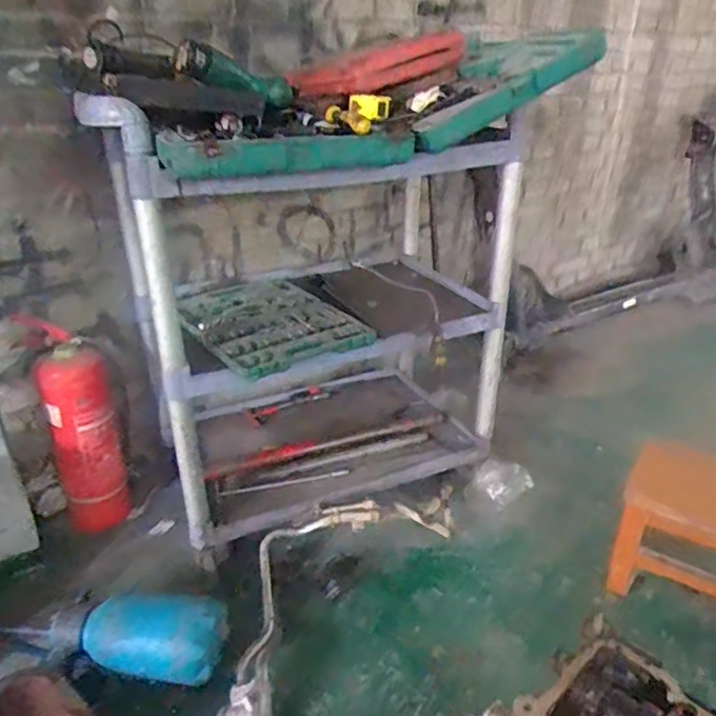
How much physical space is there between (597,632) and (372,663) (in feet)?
2.086

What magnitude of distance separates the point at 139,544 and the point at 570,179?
176.3cm

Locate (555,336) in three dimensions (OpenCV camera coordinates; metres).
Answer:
(0.638, -0.070, 1.928)

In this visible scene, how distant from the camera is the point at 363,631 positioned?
1.041m

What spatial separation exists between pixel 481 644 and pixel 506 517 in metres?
0.336

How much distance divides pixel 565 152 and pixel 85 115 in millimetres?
1550

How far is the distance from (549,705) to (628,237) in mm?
2283

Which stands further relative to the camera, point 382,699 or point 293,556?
point 293,556

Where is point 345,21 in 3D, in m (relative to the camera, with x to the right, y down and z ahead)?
(-0.029, -0.815, 1.446)

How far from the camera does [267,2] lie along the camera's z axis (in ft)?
4.449

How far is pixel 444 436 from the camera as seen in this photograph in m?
1.344

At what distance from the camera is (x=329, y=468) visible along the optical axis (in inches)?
49.78

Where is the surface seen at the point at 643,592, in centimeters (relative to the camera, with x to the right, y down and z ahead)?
(52.0, 42.6, 108.7)

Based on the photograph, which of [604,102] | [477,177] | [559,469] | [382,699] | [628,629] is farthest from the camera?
[604,102]

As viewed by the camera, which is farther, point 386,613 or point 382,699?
point 386,613

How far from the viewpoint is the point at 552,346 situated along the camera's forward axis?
1901mm

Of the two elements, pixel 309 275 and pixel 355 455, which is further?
pixel 309 275

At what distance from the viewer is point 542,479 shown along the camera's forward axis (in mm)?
1403

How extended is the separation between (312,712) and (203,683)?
188 millimetres

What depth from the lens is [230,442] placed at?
139.0 cm

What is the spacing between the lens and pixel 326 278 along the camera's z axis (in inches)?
59.13

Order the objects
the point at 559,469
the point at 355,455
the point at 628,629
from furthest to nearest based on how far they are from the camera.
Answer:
1. the point at 559,469
2. the point at 355,455
3. the point at 628,629

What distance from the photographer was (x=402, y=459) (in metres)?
1.291
